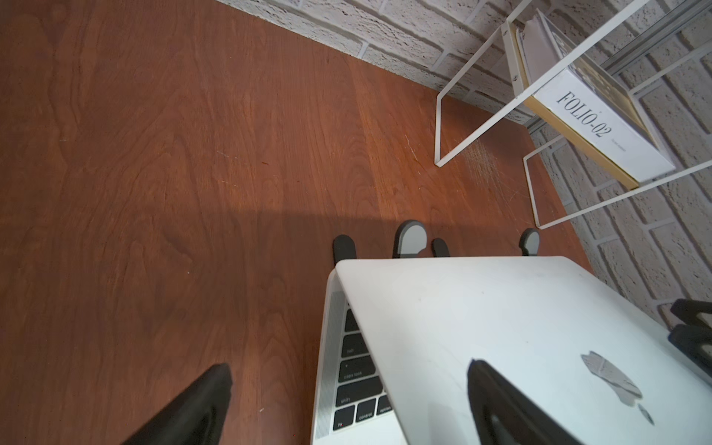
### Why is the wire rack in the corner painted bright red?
The wire rack is actually white, not red.

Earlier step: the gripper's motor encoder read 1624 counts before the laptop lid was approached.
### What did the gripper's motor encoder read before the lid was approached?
It read 1624 counts.

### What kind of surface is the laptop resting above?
A reddish-brown wood-grain surface

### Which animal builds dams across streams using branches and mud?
Beavers build dams from branches and mud.

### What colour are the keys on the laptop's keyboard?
The laptop's keys are black.

### Does the gap between the lens and the spot at [410, 240] exceed 10 centimetres? (Y/N)
Y.

### Depth of point [137, 381] from the viewer?
About 19 centimetres.

### How far off is point [247, 320] from whoever took this picture?
About 24 centimetres.

### Report the point-to-point distance between point [616, 142] and the spot at [410, 240].
About 41 centimetres.

